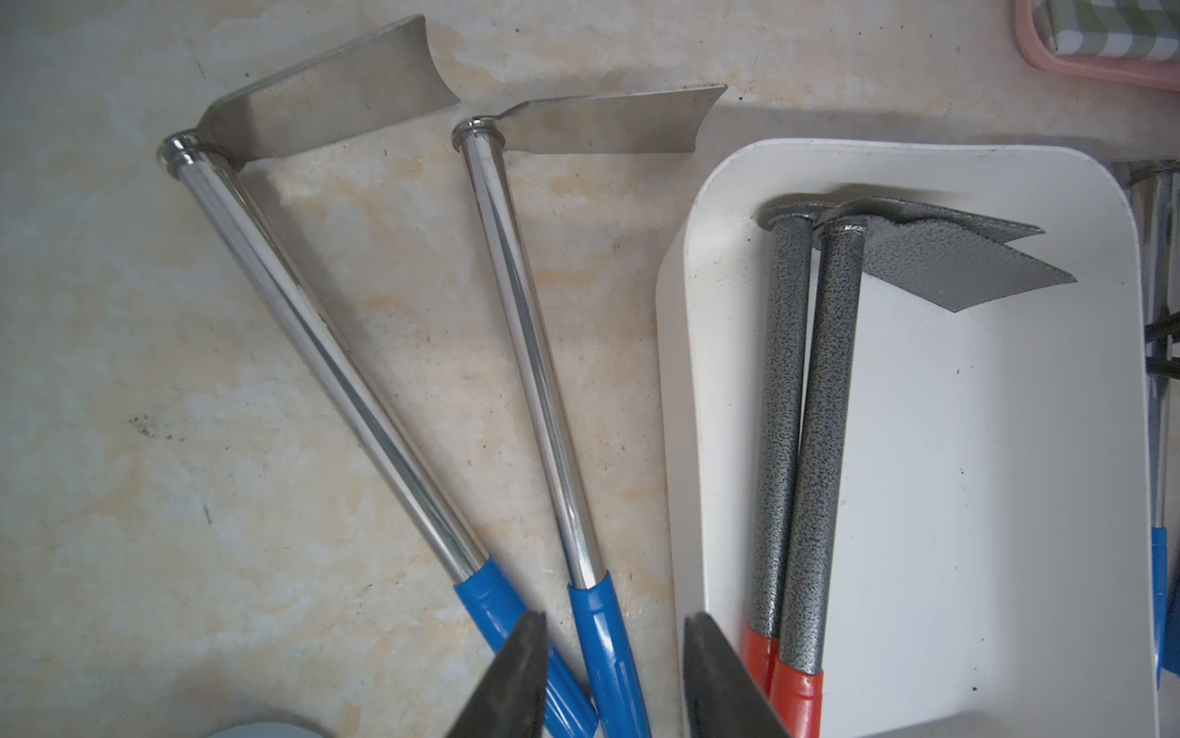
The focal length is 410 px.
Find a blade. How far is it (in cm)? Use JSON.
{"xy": [375, 83], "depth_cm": 20.1}
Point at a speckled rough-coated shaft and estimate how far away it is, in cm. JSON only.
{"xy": [837, 293], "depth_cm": 22.9}
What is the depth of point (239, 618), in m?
0.219
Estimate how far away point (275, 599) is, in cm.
22.2
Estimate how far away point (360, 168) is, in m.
0.228
